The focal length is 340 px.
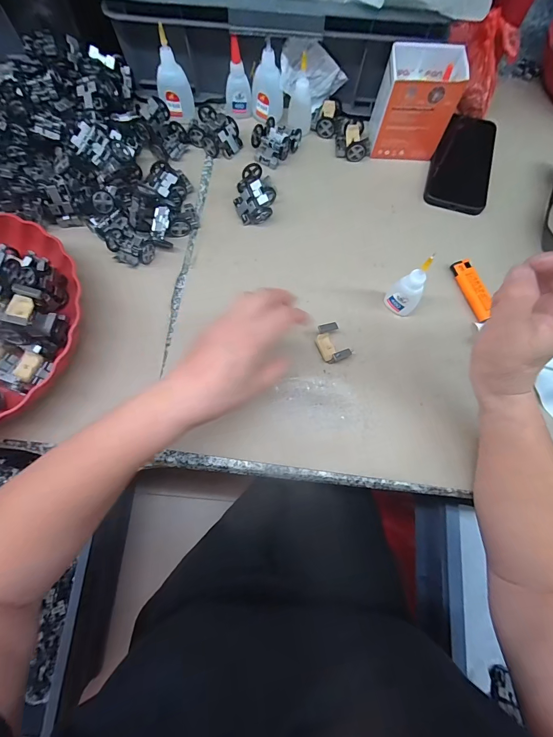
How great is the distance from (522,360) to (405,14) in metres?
0.417

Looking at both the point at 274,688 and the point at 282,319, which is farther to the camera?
the point at 282,319

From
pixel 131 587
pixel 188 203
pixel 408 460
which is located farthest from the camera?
pixel 131 587

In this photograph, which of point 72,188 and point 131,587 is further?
point 131,587

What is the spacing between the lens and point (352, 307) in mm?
402

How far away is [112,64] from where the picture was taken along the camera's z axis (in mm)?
437

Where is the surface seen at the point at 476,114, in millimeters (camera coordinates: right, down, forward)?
(286, -364, 486)

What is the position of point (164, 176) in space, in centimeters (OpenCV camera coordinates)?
(-13.4, -23.0, 40.6)

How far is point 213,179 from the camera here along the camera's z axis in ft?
1.487

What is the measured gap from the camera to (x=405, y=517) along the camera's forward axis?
0.663 m

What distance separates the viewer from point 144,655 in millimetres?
214

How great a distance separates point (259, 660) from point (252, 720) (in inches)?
1.50

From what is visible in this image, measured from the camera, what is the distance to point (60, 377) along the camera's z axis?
348 mm

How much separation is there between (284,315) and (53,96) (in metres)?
0.445

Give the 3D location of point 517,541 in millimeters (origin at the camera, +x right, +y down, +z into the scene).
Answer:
(213, 153, 300)

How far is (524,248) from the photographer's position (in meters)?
0.426

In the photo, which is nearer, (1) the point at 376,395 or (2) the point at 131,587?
(1) the point at 376,395

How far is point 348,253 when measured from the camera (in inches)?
16.73

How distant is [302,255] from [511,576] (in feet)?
1.283

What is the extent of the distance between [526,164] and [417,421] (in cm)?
40.7

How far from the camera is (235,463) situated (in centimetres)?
34.2

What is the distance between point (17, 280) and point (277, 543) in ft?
1.358

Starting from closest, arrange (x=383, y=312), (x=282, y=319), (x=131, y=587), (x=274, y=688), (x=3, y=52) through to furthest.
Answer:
(x=274, y=688) < (x=282, y=319) < (x=383, y=312) < (x=3, y=52) < (x=131, y=587)
